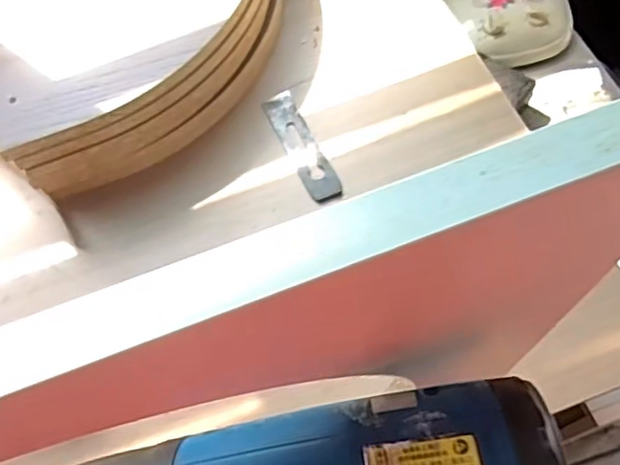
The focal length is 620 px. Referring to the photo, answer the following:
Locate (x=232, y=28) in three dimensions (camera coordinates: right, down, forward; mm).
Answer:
(-89, -230, 705)

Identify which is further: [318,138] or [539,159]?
[318,138]

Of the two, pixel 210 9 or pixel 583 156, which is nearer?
pixel 583 156

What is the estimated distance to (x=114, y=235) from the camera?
0.716 m

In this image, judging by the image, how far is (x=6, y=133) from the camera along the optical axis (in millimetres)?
644

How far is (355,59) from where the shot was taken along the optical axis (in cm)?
80.0

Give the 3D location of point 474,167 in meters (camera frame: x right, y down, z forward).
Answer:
(0.043, -0.017, 0.165)

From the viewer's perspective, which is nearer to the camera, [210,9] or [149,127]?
[149,127]

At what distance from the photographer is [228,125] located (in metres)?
0.762

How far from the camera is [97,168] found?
2.309ft

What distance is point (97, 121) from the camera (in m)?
0.652

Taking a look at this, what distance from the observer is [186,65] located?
676 millimetres

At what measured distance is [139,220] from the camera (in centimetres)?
71.9

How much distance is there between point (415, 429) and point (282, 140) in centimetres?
54.9

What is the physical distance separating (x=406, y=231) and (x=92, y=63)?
62.4 cm

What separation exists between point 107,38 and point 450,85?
41.3cm

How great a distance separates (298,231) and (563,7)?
3.354ft

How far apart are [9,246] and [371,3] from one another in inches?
21.79

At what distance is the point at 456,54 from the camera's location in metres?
0.782

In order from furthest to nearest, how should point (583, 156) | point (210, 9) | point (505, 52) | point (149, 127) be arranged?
1. point (505, 52)
2. point (210, 9)
3. point (149, 127)
4. point (583, 156)

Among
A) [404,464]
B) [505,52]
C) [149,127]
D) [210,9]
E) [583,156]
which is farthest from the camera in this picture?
[505,52]

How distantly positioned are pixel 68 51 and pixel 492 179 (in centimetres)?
66.1

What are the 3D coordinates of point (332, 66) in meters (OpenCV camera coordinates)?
(0.027, -0.210, 0.797)
